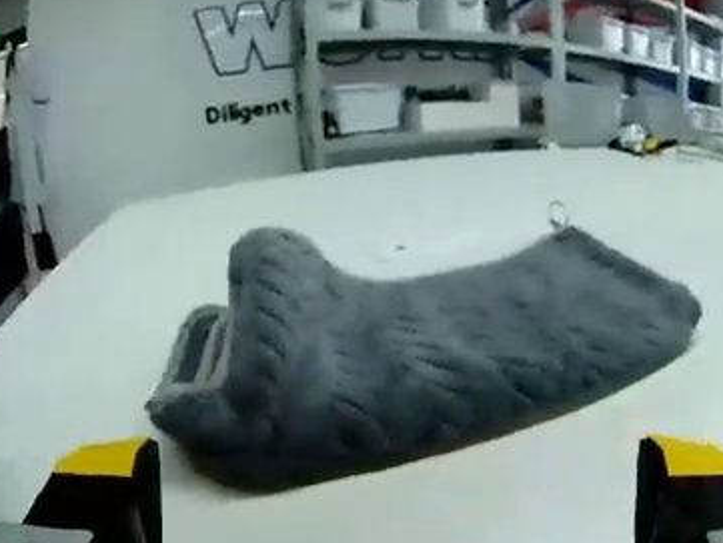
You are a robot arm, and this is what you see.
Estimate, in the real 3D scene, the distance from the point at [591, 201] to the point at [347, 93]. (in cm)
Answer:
182 cm
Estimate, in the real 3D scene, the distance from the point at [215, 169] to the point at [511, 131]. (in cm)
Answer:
183 cm
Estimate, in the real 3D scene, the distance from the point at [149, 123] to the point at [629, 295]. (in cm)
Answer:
261 cm
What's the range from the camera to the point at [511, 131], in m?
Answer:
2.33 m
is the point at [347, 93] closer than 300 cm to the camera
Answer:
Yes
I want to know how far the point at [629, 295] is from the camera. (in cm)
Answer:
27 cm
